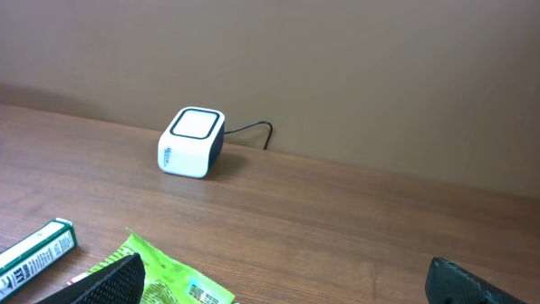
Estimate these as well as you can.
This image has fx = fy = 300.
Prompt: What's the left-right and up-down distance between where the gripper is pointing and the barcode label located at (202, 295), in centimetres? Count right and down as positive.
Response: -7.6, 14.8

Prompt: How far is it, along the gripper's heading, from the fingertips to the barcode label located at (202, 295), in centimetres?
Response: 11.8

